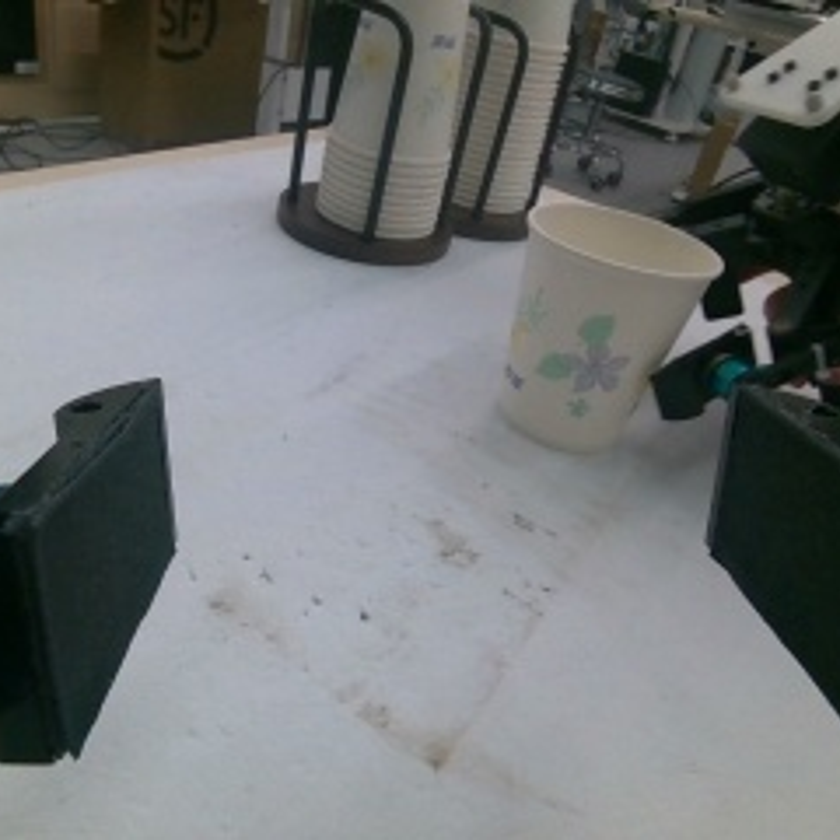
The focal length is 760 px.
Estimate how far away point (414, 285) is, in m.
0.417
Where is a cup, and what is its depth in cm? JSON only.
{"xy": [617, 271], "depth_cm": 25.4}
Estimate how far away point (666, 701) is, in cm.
20.5
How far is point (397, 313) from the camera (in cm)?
38.1
